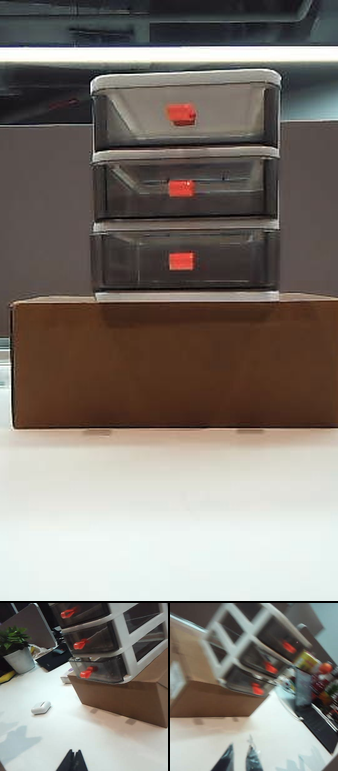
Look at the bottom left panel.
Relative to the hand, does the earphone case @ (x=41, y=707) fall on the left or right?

left

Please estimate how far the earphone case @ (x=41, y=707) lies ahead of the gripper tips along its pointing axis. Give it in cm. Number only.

32.8

